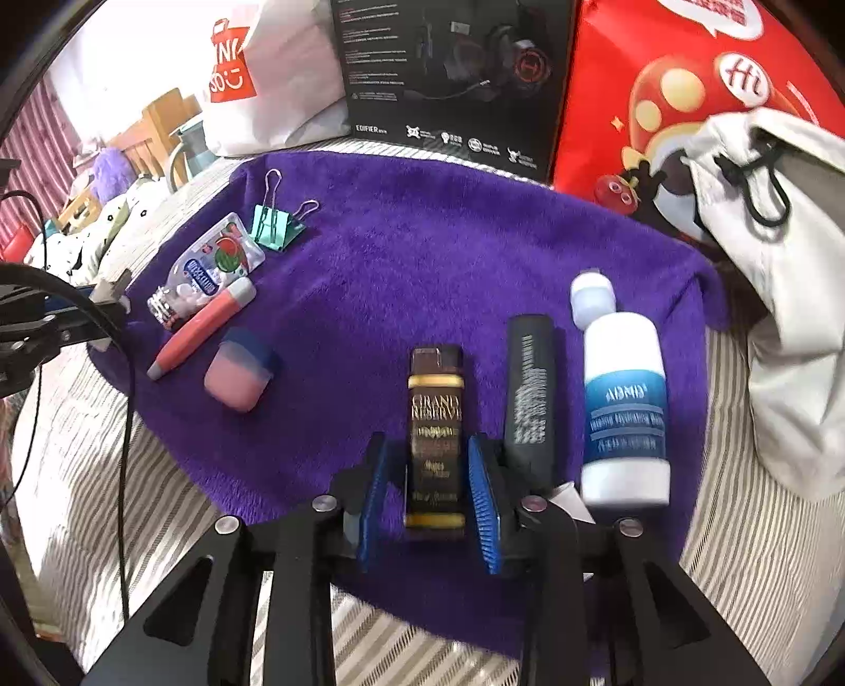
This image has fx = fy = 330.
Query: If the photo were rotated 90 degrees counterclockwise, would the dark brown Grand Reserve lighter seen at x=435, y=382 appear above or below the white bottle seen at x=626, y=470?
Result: Below
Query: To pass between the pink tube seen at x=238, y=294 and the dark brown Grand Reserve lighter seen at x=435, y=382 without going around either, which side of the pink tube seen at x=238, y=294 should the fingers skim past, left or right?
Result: Right
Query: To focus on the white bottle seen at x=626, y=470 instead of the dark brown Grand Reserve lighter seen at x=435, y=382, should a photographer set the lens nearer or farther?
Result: Nearer
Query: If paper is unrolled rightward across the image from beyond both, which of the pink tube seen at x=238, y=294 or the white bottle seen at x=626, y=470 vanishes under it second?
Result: The white bottle
